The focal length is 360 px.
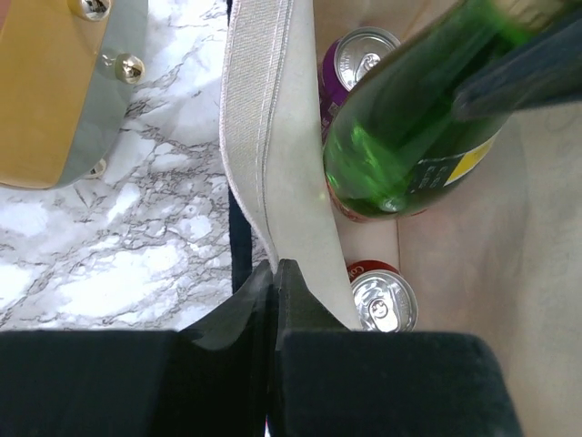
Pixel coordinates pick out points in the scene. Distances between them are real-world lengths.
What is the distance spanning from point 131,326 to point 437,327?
10.99 inches

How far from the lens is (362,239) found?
35.4 centimetres

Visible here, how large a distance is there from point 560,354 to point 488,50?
21.7 centimetres

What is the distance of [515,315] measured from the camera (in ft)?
0.805

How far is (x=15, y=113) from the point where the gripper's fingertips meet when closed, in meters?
0.159

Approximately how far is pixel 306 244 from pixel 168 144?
231 mm

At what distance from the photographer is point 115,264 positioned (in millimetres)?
327

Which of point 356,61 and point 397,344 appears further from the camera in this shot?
point 356,61

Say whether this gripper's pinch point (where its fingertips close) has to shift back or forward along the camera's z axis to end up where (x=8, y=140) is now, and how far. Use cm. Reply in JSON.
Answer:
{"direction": "forward", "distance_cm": 3.3}

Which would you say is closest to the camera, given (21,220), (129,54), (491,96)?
(491,96)

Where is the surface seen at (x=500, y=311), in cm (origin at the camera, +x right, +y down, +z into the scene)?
(15.0, 6.4, 25.8)

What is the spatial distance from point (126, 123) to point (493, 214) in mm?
326

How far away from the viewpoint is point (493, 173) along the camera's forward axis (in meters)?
0.254

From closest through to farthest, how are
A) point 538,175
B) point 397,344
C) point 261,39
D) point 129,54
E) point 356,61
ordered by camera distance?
point 397,344
point 261,39
point 538,175
point 356,61
point 129,54

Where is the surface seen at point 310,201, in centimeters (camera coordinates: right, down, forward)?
(0.8, -1.0, 16.9)

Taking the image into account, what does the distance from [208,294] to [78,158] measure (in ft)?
0.522

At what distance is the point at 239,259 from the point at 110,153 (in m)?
0.157

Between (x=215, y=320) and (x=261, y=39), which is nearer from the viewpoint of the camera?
(x=215, y=320)

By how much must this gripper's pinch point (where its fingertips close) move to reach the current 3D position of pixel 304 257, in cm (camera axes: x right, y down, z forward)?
(1.2, -0.3, 1.5)

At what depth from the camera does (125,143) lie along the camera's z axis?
13.18 inches

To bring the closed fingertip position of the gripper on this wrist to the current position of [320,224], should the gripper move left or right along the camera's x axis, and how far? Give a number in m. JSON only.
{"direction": "right", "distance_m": 0.020}

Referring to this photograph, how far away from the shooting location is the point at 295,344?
0.107 ft

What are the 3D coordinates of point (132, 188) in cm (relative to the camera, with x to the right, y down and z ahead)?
(-15.2, -3.2, 33.3)

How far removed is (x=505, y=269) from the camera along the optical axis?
0.830 feet

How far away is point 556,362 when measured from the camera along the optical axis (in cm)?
21.6

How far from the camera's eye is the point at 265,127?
0.144 meters

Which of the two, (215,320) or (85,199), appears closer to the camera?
(215,320)
